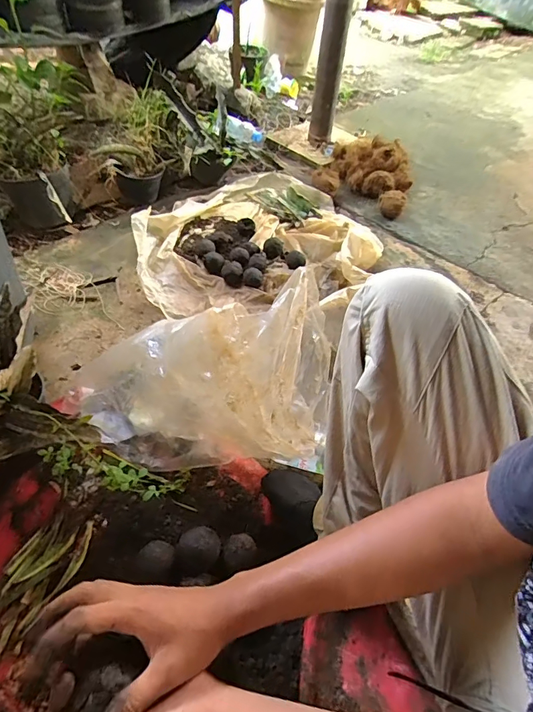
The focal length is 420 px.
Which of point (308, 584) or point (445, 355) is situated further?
point (445, 355)

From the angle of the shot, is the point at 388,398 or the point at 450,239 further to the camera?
the point at 450,239

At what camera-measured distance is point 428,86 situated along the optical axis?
7.666ft

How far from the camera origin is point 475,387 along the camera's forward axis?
15.55 inches

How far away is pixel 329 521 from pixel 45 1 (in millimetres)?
1537

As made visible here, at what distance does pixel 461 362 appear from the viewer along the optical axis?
0.394 meters

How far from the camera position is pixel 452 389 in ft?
1.296

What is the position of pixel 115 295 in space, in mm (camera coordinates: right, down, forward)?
(-356, -141, 985)

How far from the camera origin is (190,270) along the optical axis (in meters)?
1.047

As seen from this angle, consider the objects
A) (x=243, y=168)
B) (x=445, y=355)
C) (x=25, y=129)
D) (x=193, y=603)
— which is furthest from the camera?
(x=243, y=168)

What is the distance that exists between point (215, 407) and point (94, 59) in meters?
1.399

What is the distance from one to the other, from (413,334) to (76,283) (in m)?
0.855

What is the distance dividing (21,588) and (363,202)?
129.5cm

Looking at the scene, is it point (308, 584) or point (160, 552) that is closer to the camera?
point (308, 584)

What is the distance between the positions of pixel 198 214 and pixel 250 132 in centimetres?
61.5

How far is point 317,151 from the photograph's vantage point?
1.550 m

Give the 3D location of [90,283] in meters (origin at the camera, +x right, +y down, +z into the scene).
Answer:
(-0.420, -0.174, 0.999)

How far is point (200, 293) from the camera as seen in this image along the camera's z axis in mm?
1002

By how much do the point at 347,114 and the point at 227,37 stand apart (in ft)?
2.184

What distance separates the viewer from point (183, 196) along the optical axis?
1.361m

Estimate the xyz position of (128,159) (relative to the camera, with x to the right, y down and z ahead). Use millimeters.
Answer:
(-389, -553, 1180)

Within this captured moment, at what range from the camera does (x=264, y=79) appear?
1969 mm

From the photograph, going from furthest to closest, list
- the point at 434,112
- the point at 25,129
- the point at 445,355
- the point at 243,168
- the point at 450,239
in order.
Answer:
the point at 434,112 → the point at 243,168 → the point at 450,239 → the point at 25,129 → the point at 445,355
